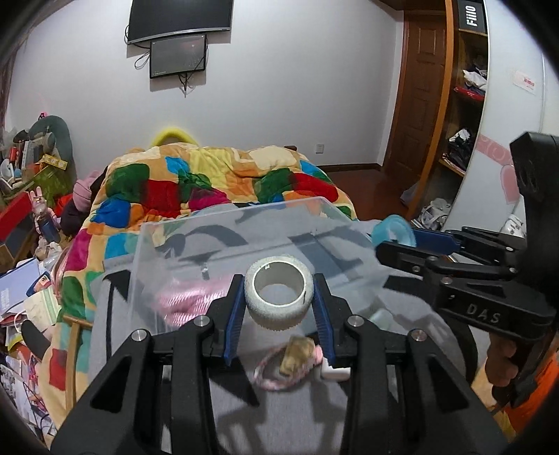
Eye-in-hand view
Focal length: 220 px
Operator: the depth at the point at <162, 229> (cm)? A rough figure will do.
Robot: 24 cm
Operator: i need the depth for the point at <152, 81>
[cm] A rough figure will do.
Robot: 105 cm
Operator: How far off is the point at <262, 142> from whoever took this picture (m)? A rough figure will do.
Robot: 1.71 m
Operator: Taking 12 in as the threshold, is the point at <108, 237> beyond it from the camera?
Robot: yes
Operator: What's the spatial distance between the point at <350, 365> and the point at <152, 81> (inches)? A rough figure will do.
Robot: 67 in
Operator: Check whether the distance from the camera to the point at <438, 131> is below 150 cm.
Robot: yes
